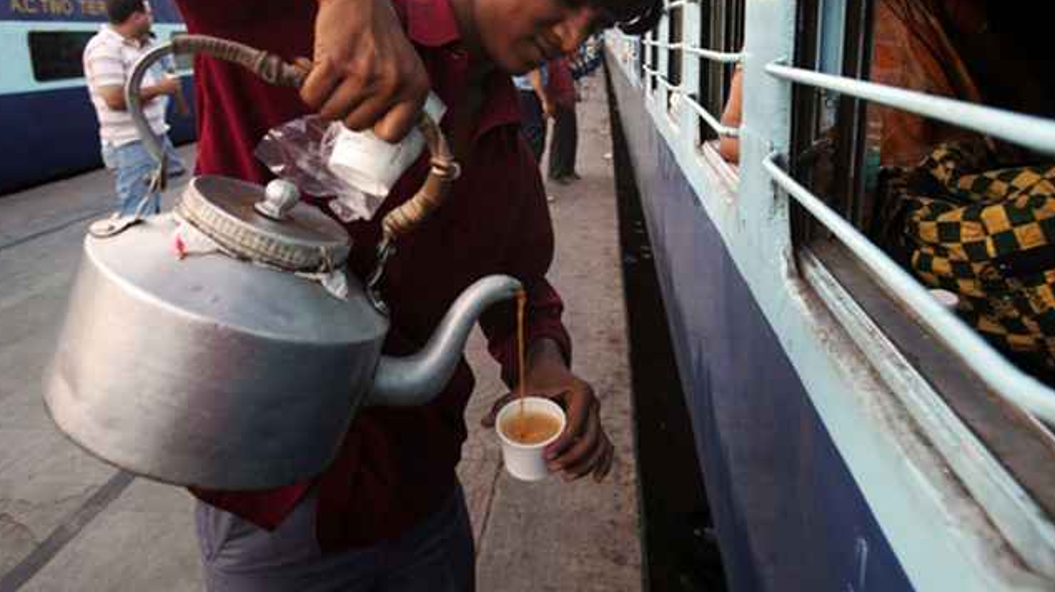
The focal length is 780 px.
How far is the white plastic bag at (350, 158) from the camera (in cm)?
103.4
